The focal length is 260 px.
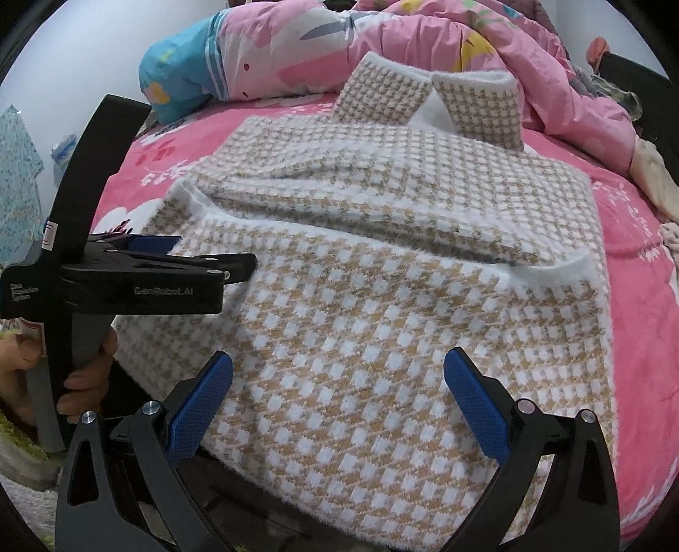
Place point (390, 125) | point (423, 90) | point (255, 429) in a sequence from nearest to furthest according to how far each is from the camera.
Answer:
point (255, 429)
point (423, 90)
point (390, 125)

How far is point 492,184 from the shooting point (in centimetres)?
18.7

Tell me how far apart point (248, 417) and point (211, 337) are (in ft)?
0.173

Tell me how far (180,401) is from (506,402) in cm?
10.9

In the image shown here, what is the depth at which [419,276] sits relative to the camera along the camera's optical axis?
13.7 centimetres

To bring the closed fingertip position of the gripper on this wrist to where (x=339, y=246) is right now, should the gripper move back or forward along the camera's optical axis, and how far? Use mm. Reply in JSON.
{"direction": "forward", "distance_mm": 24}

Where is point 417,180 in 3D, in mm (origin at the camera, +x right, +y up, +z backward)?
(63, 78, -186)

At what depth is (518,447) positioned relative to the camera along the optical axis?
0.047 metres

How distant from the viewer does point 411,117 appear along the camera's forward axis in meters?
0.256

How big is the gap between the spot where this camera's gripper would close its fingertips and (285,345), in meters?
0.031

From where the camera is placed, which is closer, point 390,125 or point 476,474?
point 476,474

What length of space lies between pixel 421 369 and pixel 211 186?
0.234 meters

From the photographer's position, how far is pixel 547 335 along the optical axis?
0.117 m

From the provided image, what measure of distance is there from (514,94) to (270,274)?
29.6 cm

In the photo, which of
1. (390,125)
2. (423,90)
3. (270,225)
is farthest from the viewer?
(390,125)

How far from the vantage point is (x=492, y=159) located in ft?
0.650

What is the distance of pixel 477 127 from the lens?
22.2cm

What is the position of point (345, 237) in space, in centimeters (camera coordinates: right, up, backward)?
(0.6, 2.7, -15.7)

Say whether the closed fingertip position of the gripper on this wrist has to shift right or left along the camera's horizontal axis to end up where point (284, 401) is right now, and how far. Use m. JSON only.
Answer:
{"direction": "left", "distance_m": 0.028}

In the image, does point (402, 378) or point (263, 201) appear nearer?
point (402, 378)

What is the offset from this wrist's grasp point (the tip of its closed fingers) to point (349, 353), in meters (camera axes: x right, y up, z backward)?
(0.006, -0.001, -0.005)

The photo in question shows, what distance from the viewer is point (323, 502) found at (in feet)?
0.311

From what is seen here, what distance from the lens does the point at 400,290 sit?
13.9 centimetres

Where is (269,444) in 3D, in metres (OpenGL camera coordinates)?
(-0.034, -0.083, -0.112)

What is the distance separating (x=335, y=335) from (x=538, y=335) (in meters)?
0.123

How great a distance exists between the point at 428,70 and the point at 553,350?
49.0 centimetres
